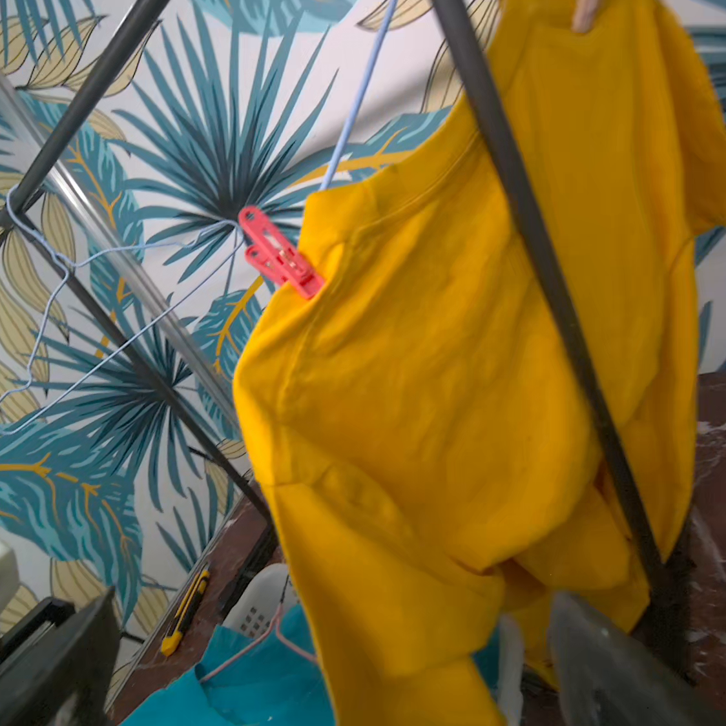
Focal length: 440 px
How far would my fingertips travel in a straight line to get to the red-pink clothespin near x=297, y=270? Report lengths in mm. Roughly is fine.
156
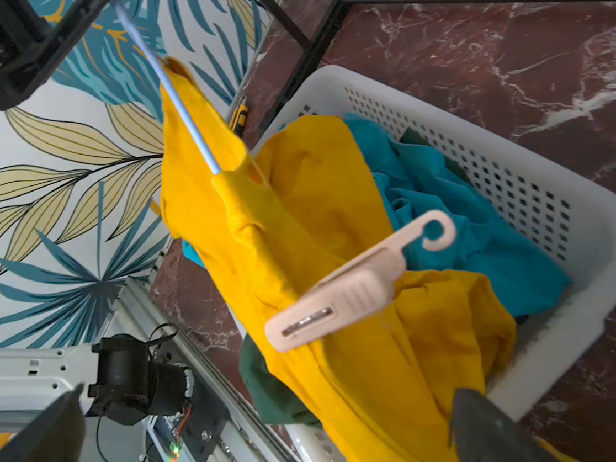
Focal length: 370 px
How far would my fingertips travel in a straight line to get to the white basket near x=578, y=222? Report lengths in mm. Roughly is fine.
257
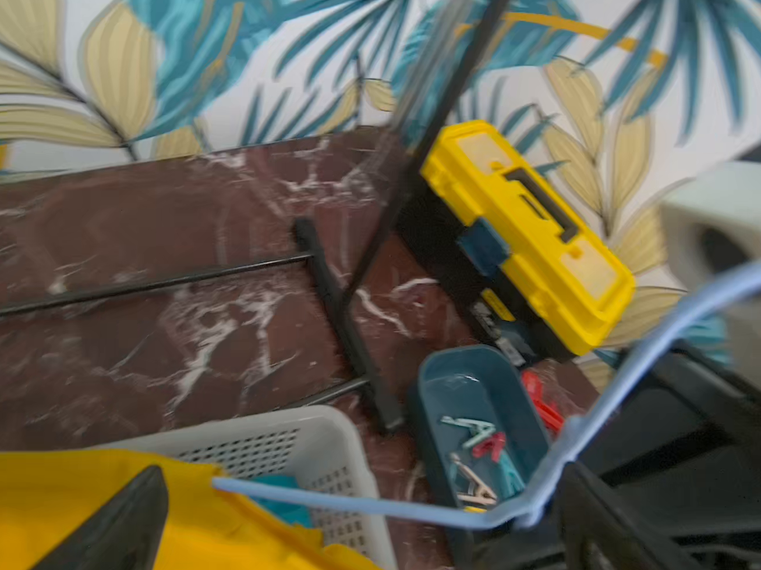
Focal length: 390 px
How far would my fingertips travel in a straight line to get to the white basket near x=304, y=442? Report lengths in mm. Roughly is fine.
307
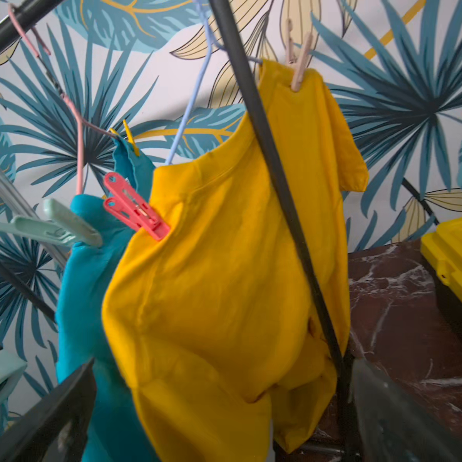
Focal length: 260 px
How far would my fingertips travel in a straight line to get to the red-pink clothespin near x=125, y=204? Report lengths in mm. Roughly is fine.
117
